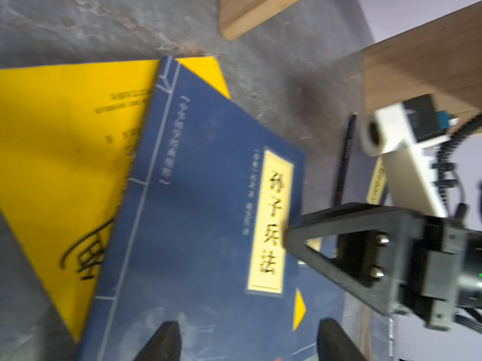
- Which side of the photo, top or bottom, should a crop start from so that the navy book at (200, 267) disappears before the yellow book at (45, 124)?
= bottom
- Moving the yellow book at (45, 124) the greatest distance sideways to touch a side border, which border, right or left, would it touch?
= right
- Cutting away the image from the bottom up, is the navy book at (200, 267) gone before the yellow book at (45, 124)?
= yes
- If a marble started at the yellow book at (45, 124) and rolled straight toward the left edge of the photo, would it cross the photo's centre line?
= no
